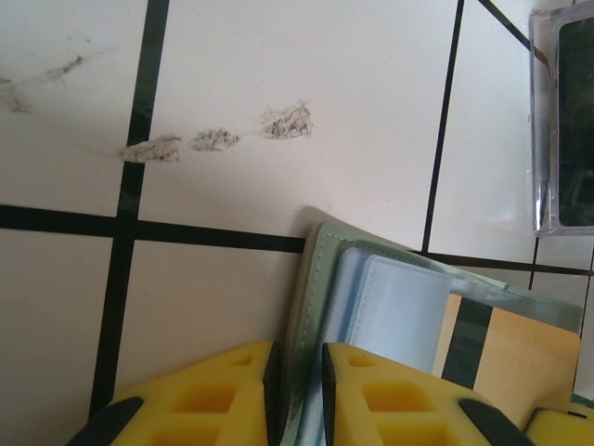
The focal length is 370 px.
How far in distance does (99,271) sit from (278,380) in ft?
0.168

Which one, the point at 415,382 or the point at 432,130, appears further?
the point at 432,130

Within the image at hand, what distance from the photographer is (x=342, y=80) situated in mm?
100

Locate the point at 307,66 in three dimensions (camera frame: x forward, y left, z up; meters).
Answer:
(0.093, -0.003, 0.040)

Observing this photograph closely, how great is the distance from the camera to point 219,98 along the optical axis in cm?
8.0

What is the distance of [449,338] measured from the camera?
13.3 cm

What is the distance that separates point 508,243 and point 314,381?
0.124 m

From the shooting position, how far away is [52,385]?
0.217ft

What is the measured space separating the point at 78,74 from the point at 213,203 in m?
0.034

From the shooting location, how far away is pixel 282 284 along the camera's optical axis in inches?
3.74

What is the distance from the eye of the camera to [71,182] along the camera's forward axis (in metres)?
0.065

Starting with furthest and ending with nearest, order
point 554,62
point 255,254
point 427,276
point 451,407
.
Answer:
1. point 554,62
2. point 427,276
3. point 255,254
4. point 451,407

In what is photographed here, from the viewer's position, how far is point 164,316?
0.077 m

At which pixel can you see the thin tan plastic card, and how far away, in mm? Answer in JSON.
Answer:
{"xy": [529, 353], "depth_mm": 136}

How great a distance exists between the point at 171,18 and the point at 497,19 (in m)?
0.136

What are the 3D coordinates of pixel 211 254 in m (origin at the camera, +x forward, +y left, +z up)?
(0.082, 0.019, -0.006)

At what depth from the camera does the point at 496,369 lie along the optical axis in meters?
0.134

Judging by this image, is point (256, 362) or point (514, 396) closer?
point (256, 362)
